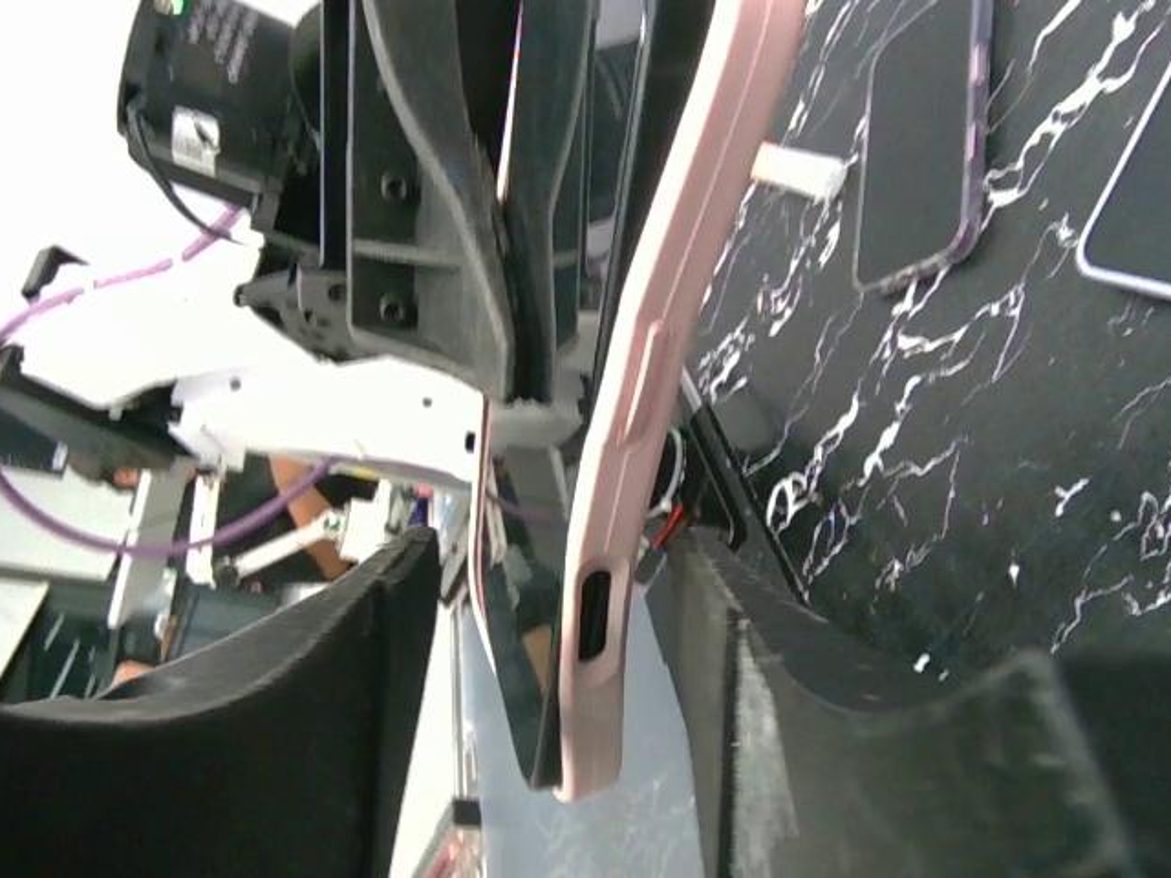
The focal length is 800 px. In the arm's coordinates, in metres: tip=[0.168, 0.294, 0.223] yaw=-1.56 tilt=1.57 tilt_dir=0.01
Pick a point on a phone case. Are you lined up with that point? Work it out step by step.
Phone case: at (602, 566)
Where the gripper would land if lowered straight down: (554, 541)
Offset right in the picture ≈ 0.025 m
Offset up in the picture ≈ -0.020 m
Picture right, in the arm's axes = (cos(yaw), sin(yaw)) = (cos(-1.56), sin(-1.56)) = (0.011, -1.000)
Picture up, in the arm's axes = (-sin(yaw), cos(yaw)) = (1.000, 0.011)
Move = offset right × picture right + offset up × picture up = 0.025 × (0.011, -1.000) + (-0.020) × (1.000, 0.011) = (-0.020, -0.025) m
Target = tip + move = (0.168, 0.294) + (-0.020, -0.025) = (0.148, 0.269) m
Length of the move = √((-0.020)² + (-0.025)²) = 0.032 m
Lined up (within 0.02 m)? 0.032 ≥ 0.02, so no
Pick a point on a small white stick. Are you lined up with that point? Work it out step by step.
Small white stick: at (791, 169)
Where the gripper would land if lowered straight down: (554, 541)
Offset right in the picture ≈ -0.072 m (measured in the arm's xy plane; from this camera angle, the point appears right of the landing spot)
Offset up in the picture ≈ 0.369 m
Picture right, in the arm's axes = (cos(yaw), sin(yaw)) = (cos(-1.56), sin(-1.56)) = (0.011, -1.000)
Picture up, in the arm's axes = (-sin(yaw), cos(yaw)) = (1.000, 0.011)
Move = offset right × picture right + offset up × picture up = -0.072 × (0.011, -1.000) + 0.369 × (1.000, 0.011) = (0.368, 0.076) m
Target = tip + move = (0.168, 0.294) + (0.368, 0.076) = (0.536, 0.370) m
Length of the move = √(0.368² + 0.076²) = 0.376 m
Lined up (within 0.02 m)? 0.376 ≥ 0.02, so no
